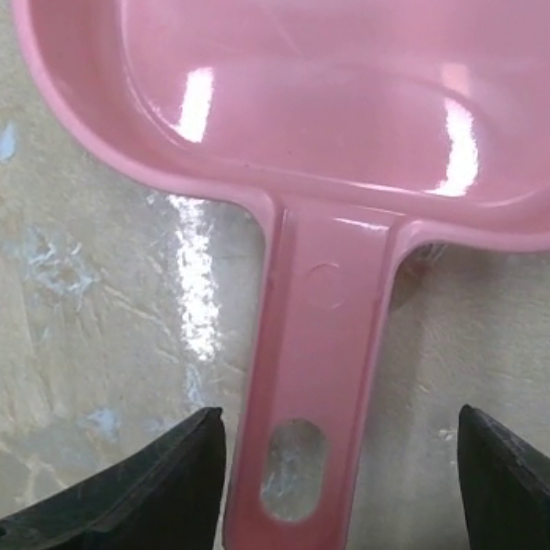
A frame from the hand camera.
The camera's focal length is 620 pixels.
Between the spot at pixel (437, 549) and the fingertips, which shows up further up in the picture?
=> the fingertips
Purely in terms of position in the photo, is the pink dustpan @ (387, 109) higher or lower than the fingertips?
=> higher
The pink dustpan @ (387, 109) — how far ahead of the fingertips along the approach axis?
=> 5.7 cm
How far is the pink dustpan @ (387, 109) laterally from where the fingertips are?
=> 1.1 cm right
